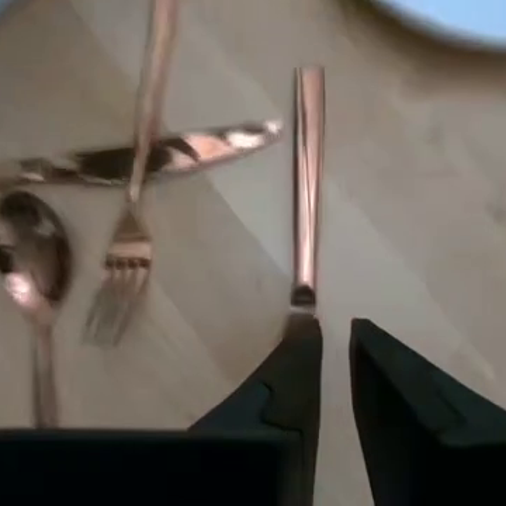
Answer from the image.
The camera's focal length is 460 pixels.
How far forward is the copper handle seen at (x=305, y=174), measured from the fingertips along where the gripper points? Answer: 11.9 centimetres from the fingertips.
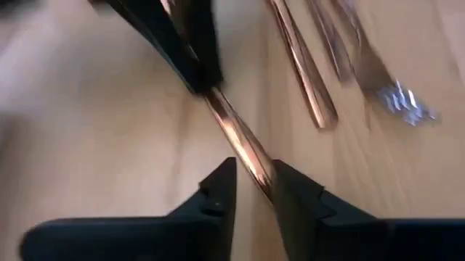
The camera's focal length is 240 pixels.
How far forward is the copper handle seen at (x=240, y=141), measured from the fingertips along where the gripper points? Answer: 3.3 centimetres from the fingertips.
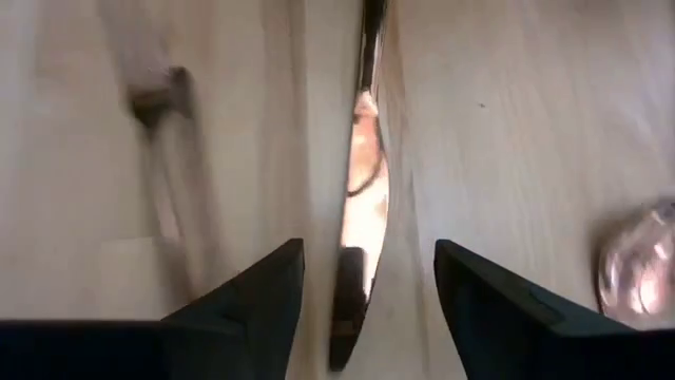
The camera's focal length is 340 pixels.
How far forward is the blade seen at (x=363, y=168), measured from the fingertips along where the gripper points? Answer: 5.3 centimetres from the fingertips.
